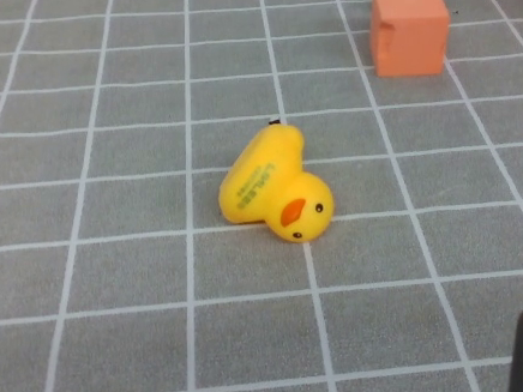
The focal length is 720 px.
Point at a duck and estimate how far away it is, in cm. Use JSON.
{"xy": [268, 187], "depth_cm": 28.8}
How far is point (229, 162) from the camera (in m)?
0.353
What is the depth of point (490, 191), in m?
0.334
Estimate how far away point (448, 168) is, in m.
0.347
